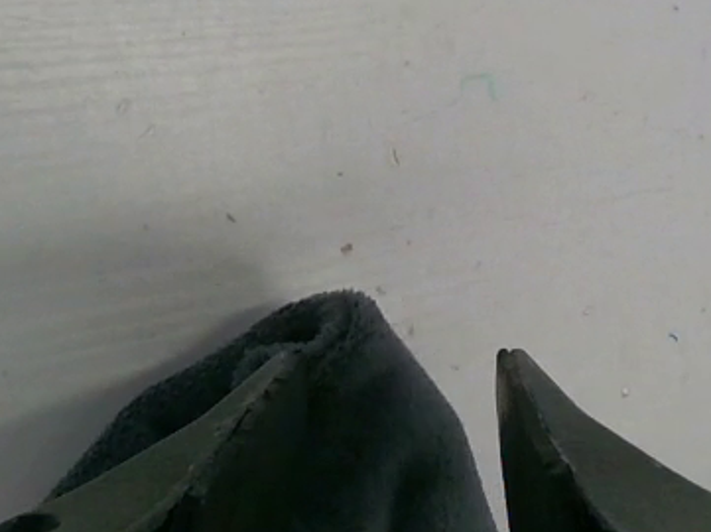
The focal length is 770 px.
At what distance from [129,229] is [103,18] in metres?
0.048

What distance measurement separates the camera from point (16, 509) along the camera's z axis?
0.582 feet

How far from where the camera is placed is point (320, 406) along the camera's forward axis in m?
0.177

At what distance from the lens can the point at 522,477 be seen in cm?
10.6

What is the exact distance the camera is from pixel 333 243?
0.208 metres

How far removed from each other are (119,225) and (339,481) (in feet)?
0.254

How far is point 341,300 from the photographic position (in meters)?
0.197

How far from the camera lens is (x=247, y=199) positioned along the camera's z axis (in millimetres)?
196

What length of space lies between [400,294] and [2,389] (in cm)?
10.0

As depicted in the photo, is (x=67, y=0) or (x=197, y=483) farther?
(x=67, y=0)

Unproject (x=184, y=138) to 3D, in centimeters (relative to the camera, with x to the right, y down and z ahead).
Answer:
(-4.0, -3.0, 18.8)

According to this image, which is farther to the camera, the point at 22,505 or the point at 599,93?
the point at 599,93

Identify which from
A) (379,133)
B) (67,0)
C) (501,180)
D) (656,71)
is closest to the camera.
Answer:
(67,0)

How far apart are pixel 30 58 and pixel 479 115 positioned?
121mm

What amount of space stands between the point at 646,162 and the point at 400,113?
103 millimetres

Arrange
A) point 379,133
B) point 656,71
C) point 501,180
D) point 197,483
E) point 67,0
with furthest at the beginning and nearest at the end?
point 656,71 → point 501,180 → point 379,133 → point 67,0 → point 197,483

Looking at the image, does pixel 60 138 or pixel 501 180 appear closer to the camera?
pixel 60 138

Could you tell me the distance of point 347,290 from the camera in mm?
207

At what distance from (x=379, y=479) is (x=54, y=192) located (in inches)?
3.85

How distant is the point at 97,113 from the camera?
179 millimetres

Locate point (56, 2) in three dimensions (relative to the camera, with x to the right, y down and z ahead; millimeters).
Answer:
(-65, -58, 173)

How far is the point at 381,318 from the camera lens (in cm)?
20.5

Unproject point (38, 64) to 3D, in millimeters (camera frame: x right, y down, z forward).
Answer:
(-68, -44, 172)
